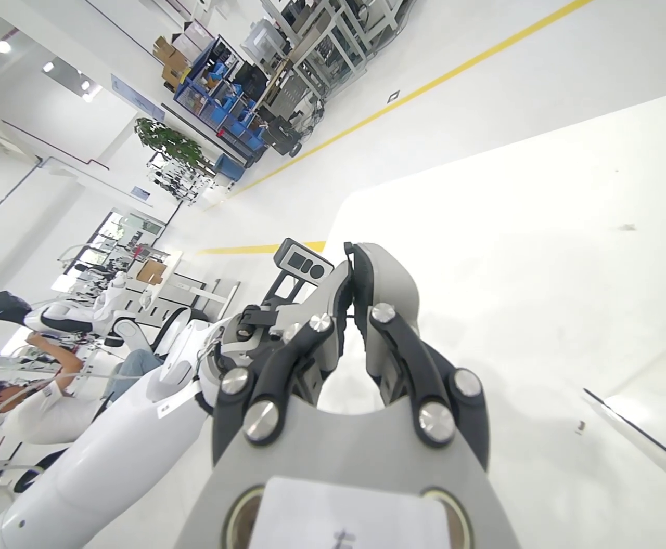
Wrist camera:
The spot at pixel (x=139, y=486) and the spot at pixel (x=94, y=326) differ in depth, and the closer of them is the spot at pixel (x=139, y=486).
The spot at pixel (x=215, y=140) is at a depth of 4.69 meters.
The camera sees the spot at pixel (x=379, y=99) at a depth of 2.56 meters.
Ranking the spot at pixel (x=241, y=271) and the spot at pixel (x=196, y=90) by depth, the farther comes out as the spot at pixel (x=196, y=90).
The spot at pixel (x=90, y=98) appears at a camera distance of 4.55 meters.
The straight-line distance between the spot at pixel (x=241, y=271) and the spot at pixel (x=90, y=98) is 5.34 meters.
